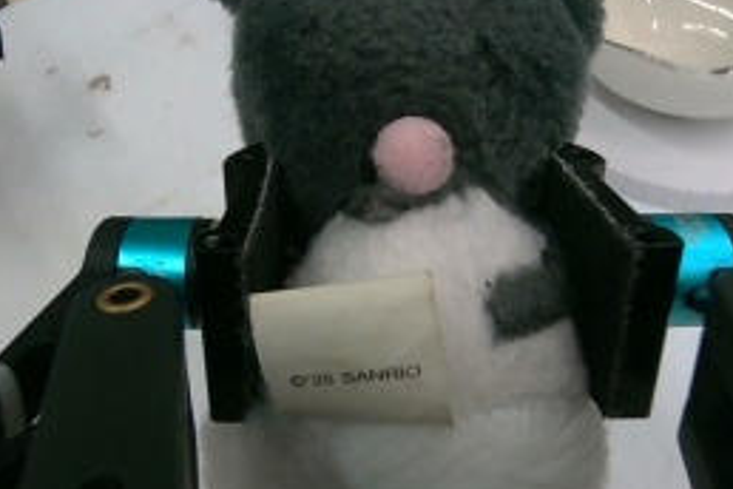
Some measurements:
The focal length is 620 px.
1. Regarding the picture, is the toy down or up from the sewn paper label?
A: up
B: down
A
2. With the gripper camera view in mind, would the sewn paper label be wider than 9 mm?
A: No
B: Yes
B
